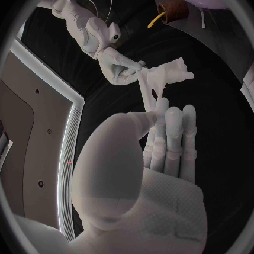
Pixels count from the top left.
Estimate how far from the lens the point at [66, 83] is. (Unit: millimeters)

1217 millimeters

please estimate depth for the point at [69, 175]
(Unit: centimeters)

95.8 centimeters

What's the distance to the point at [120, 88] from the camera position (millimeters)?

931 millimeters

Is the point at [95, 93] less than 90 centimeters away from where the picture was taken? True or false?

False

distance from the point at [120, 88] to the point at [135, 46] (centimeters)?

59.5 centimeters

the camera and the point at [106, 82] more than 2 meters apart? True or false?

False

